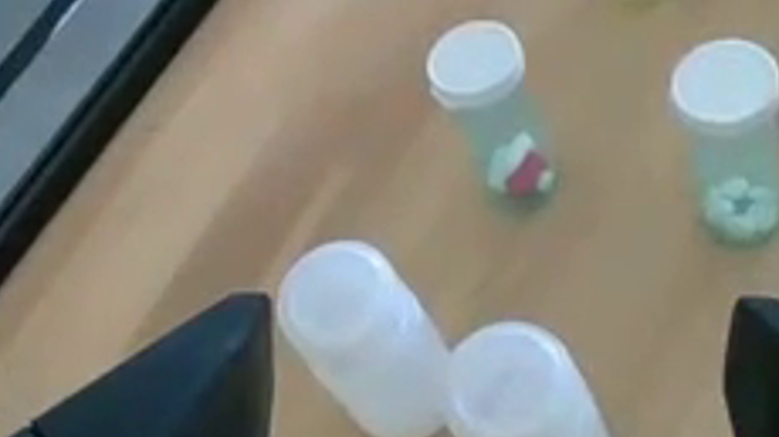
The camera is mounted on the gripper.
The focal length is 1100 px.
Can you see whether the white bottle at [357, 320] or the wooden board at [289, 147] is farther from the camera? The wooden board
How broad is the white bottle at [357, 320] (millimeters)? 31 mm
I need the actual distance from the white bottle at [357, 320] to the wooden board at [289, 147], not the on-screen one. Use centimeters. 32.8 cm
